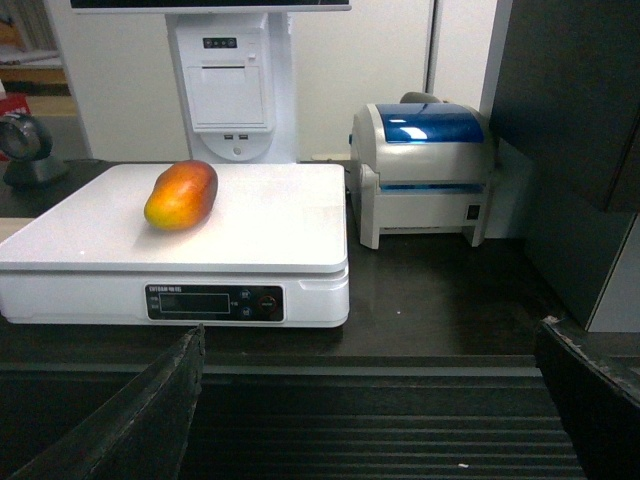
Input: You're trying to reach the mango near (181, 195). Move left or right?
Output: Left.
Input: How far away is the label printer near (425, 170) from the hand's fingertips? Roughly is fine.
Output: roughly 44cm
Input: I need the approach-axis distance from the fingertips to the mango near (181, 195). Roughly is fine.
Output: About 30cm along the axis.
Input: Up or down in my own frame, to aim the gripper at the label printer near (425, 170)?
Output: Move down.
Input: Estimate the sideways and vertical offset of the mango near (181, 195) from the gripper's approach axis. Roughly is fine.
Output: Move the gripper 16cm left and 9cm down.
